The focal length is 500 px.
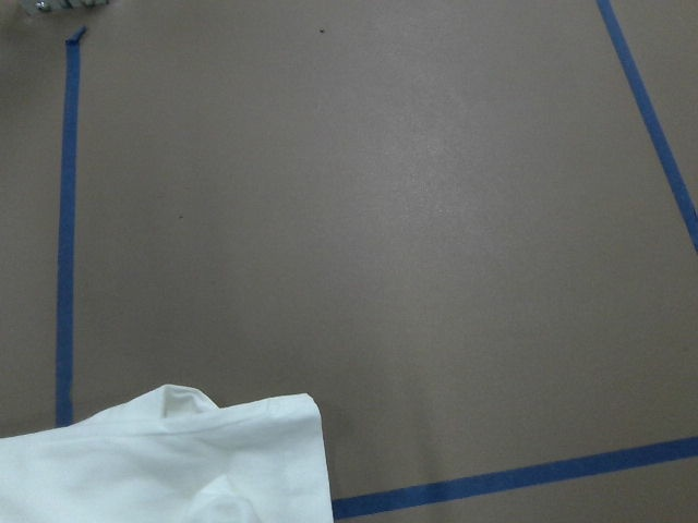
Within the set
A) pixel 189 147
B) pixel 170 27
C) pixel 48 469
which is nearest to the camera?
pixel 48 469

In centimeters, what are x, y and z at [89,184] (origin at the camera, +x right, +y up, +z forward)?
(-17.5, 5.1, 33.9)

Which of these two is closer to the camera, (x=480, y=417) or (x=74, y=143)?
(x=480, y=417)

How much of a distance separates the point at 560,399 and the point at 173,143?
29.6cm

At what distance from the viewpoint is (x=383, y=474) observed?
0.28 meters

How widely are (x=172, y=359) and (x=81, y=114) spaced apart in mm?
193

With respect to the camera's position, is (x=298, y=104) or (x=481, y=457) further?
(x=298, y=104)

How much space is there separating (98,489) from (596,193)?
0.35 metres

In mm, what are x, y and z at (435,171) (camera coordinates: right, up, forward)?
(57, 59, 338)

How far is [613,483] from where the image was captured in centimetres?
27.1

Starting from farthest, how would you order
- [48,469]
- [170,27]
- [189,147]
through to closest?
[170,27], [189,147], [48,469]

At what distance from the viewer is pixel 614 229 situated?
32.1 cm

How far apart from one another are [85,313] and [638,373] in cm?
33.1

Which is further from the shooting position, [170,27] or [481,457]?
[170,27]

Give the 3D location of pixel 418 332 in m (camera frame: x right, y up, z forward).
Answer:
(0.041, -0.044, 0.301)

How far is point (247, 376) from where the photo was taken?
295 millimetres

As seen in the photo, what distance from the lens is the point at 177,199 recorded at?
33.4cm

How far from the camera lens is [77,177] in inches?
13.45

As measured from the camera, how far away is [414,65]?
367 mm

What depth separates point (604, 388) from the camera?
0.29 metres

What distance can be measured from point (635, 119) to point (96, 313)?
1.240ft

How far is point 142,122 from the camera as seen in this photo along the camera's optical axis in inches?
13.98

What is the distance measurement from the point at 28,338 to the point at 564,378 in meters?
0.32
